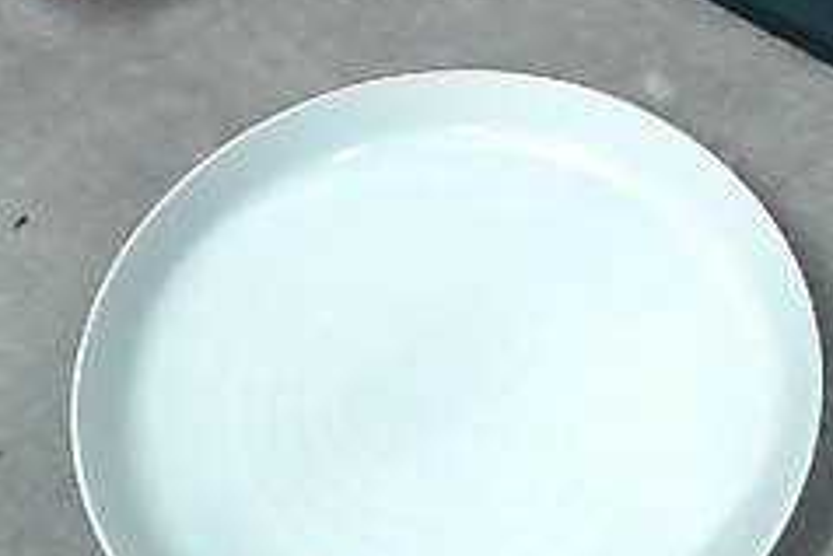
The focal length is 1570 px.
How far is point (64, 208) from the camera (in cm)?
46.8
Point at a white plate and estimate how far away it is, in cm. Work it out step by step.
Location: (463, 344)
Edge pixels: (79, 359), (815, 424)
Apparent size = sqrt((815 - 79)^2 + (424 - 359)^2) = 739 px
Real size ≈ 18.4 cm
Depth = focal length * real size / apparent size = 1570 * 18.4 / 739 = 39.1 cm
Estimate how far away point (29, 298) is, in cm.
45.2
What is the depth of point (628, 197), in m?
0.423
